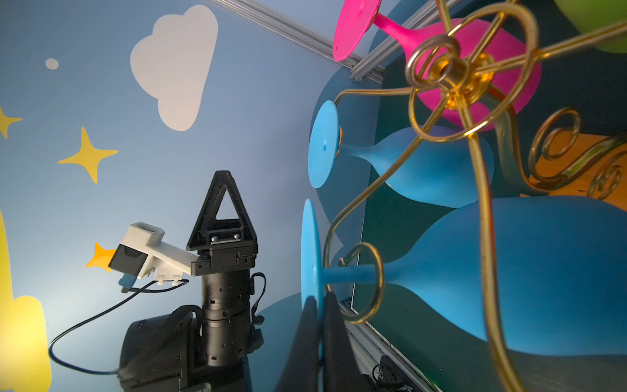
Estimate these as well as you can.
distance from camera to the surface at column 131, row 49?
50.5cm.
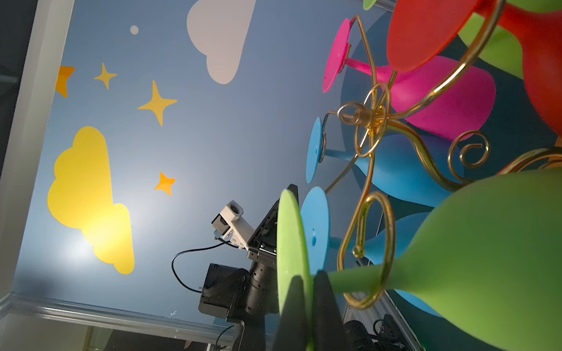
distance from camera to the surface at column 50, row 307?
81.3cm.
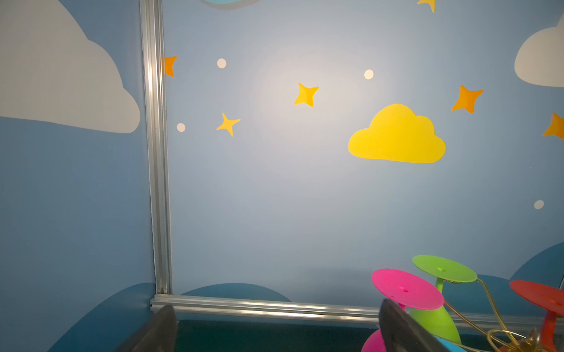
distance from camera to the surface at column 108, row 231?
37.3cm.
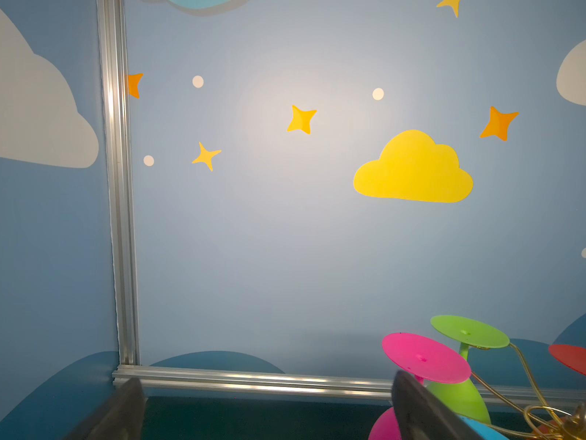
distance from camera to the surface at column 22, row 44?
29.4cm.
